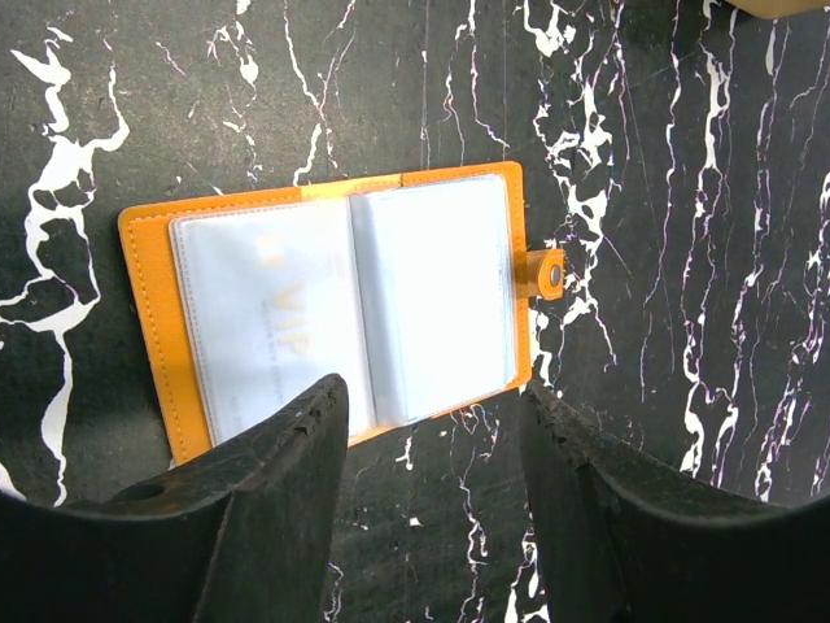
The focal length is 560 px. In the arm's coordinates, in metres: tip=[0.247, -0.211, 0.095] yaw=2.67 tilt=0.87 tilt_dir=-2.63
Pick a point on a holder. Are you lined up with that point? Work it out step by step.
Holder: at (431, 403)
Going straight down, the gripper lands at: (329, 334)
Offset right in the picture ~ 0.045 m
Offset up in the picture ~ -0.035 m
Picture right, in the arm's axes = (cos(yaw), sin(yaw)) = (cos(2.67), sin(2.67)) = (-0.891, 0.454)
Picture up, in the arm's axes = (-sin(yaw), cos(yaw)) = (-0.454, -0.891)
Move = offset right * picture right + offset up * picture up = 0.045 * (-0.891, 0.454) + (-0.035) * (-0.454, -0.891) = (-0.024, 0.052) m
Goal = tip + move = (0.247, -0.211) + (-0.024, 0.052) = (0.223, -0.159) m
Distance to move = sqrt((-0.024)**2 + 0.052**2) = 0.057 m
Lined up (within 0.02 m)? 0.057 >= 0.02, so no
